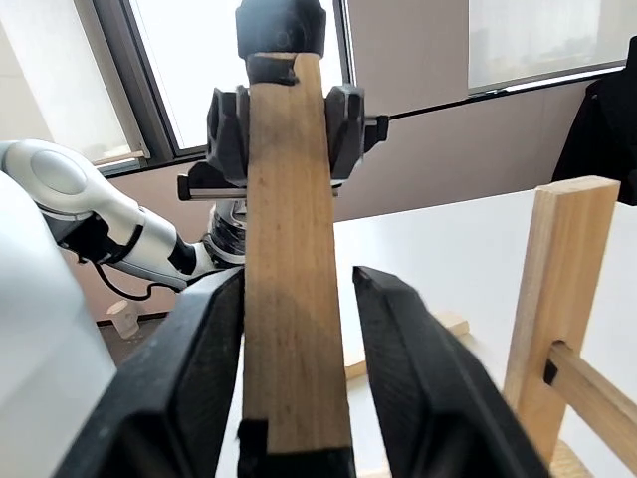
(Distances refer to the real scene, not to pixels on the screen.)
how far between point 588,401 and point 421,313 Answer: The distance is about 6.4 inches.
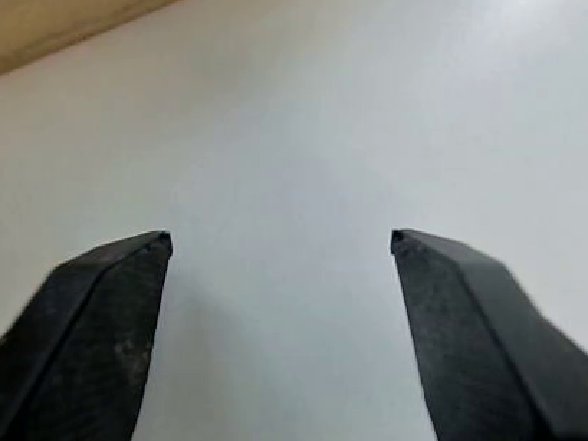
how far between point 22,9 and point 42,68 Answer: The distance is about 0.7 inches.
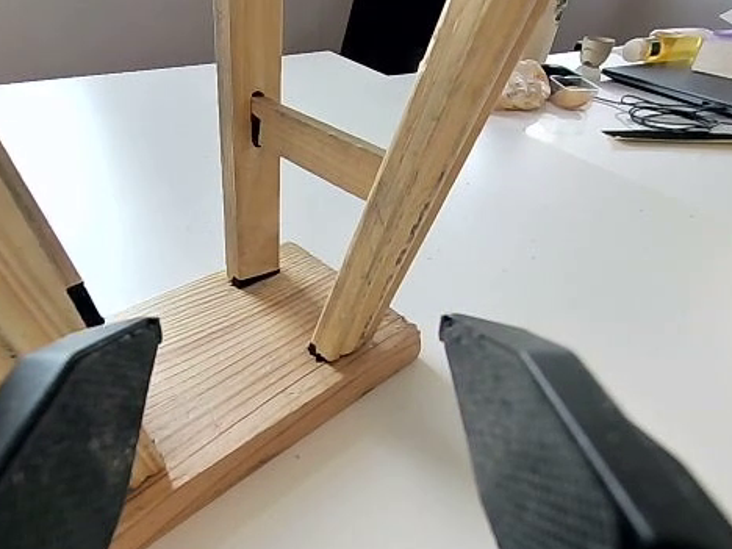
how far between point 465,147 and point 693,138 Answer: The distance is about 23.9 inches.
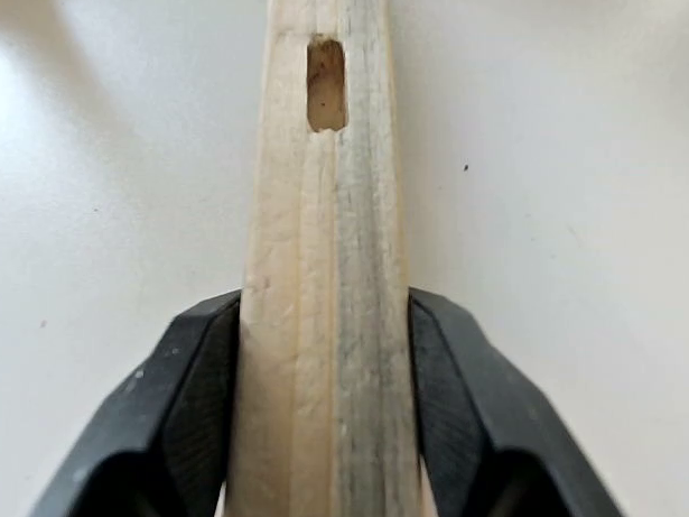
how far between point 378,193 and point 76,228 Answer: The distance is about 4.1 inches.
